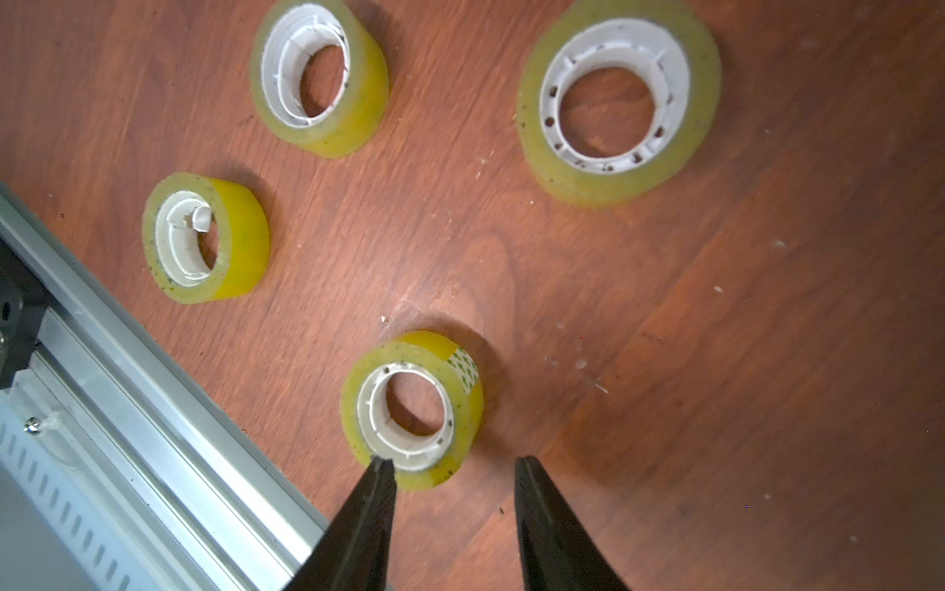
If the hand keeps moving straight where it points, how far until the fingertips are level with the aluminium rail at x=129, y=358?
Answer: Roughly 74 millimetres.
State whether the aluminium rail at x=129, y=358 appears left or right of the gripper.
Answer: Left.
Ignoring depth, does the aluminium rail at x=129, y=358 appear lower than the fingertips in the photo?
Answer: No.
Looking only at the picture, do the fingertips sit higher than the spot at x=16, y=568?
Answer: Yes.
